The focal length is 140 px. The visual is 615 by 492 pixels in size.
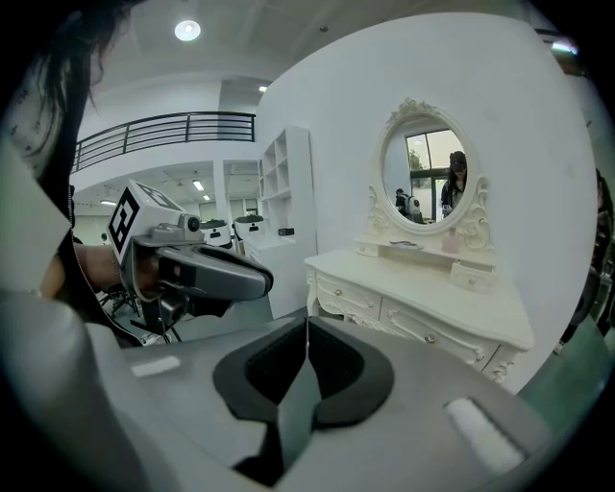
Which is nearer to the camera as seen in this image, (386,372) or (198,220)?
(386,372)

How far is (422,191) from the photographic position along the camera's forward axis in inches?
24.16

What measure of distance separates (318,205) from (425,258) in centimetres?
103.9

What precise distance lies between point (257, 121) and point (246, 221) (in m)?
2.544

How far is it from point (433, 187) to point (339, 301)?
731 mm

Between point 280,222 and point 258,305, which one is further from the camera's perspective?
point 280,222

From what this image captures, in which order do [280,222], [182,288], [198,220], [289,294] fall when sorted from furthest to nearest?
[280,222] → [289,294] → [198,220] → [182,288]

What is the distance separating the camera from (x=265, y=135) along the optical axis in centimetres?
233.3

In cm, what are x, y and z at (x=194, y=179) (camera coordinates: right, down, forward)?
(-314.6, -183.5, 320.9)

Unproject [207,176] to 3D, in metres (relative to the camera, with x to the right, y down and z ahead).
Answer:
(-2.774, -1.896, 3.288)

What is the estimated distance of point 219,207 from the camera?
2.740 metres

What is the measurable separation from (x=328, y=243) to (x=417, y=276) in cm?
90.3

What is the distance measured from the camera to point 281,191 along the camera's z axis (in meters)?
1.451

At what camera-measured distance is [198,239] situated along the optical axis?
15.5 centimetres

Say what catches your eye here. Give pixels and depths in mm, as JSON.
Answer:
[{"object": "tall white shelf", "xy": [284, 211], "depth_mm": 1883}, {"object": "vanity", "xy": [423, 298], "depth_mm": 366}]

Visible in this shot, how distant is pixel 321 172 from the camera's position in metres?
1.254

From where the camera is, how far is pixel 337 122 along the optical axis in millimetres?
943

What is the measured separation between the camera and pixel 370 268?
2.106ft
